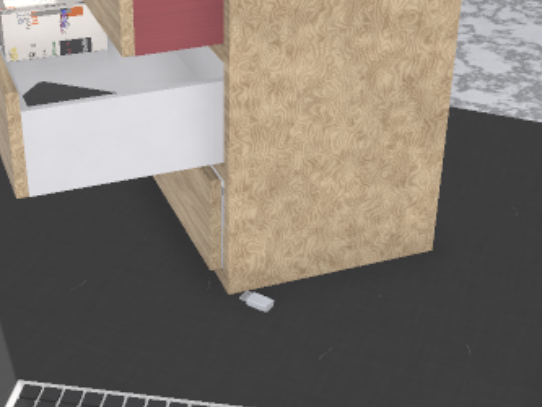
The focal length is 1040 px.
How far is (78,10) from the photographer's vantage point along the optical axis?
47.72 inches

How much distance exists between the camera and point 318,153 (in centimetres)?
103.1

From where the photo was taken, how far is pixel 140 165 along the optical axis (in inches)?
38.92

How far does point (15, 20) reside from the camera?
1.190 meters

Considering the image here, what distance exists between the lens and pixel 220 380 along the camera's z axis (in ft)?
3.163

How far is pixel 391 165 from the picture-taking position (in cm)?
107.4

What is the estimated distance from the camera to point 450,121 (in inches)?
56.15
